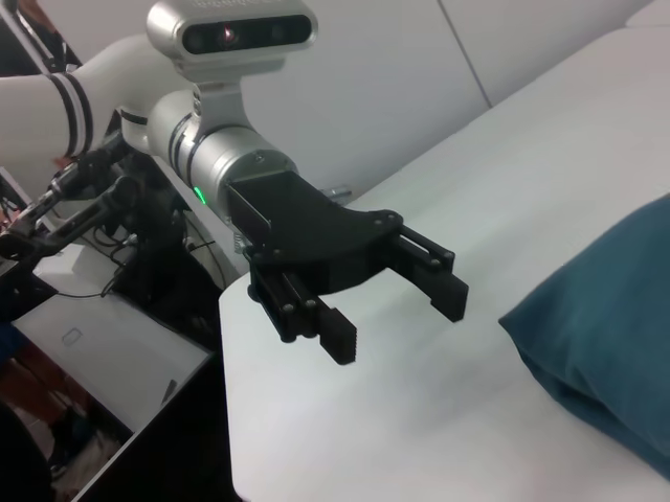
1. How far is pixel <570, 92> from where the picture was taken?
Looks like 27.6 in.
2. What's the range from the camera to pixel <305, 117>?
The camera is 33.1 in from pixel <305, 117>.
3. How far into the scene is pixel <461, 140>, counting from the camera?
The depth is 30.9 in.
4. Along the viewing direction, how far away is pixel <587, 211>?
18.9 in, roughly.
